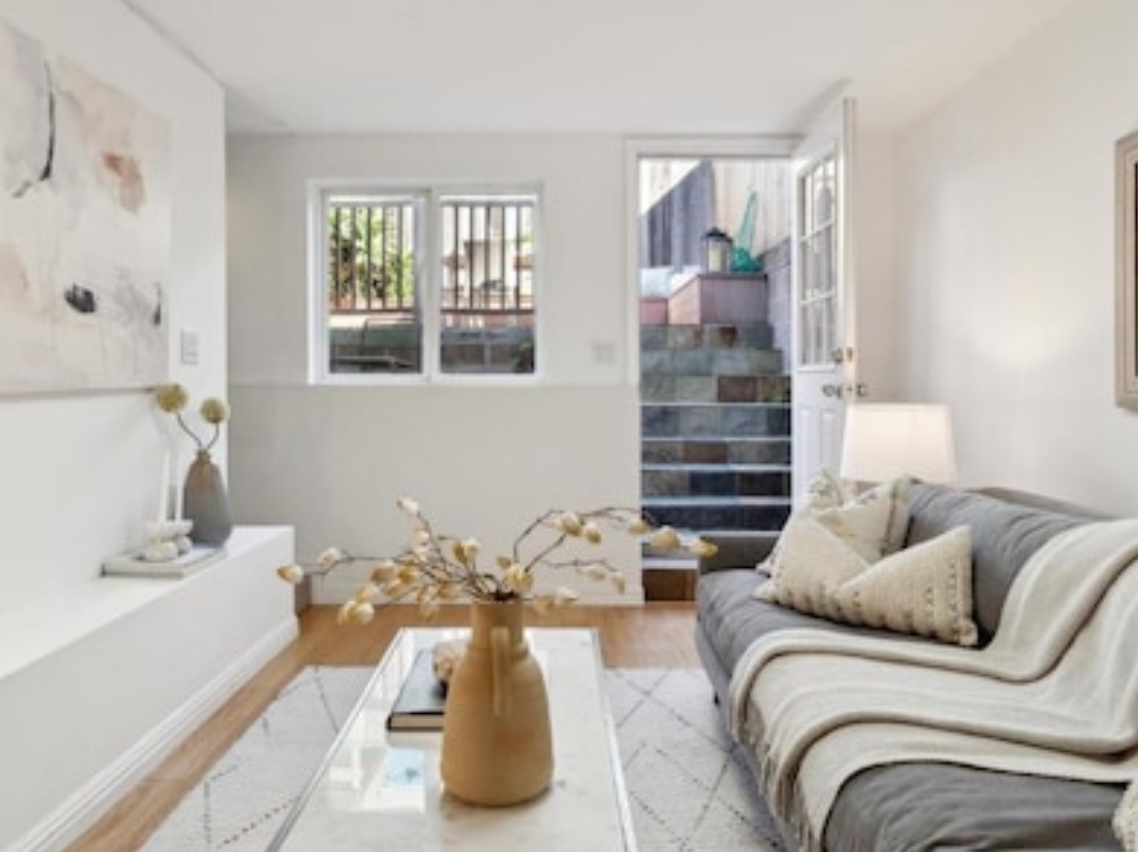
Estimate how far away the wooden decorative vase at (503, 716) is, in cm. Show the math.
Edges: (497, 600), (496, 808)
Physical size: about 33.6 cm
Size in the image = sqrt((497 - 496)^2 + (808 - 600)^2) = 208 px
Focal length: about 980 px
Depth = focal length * physical size / size in the image = 980 * 33.6 / 208 = 158.3 cm
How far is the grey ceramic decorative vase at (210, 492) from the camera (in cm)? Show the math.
Edges: (196, 452), (216, 548)
Physical size: about 36.0 cm
Size in the image = sqrt((216 - 196)^2 + (548 - 452)^2) = 98 px
Depth = focal length * physical size / size in the image = 980 * 36.0 / 98 = 360.0 cm
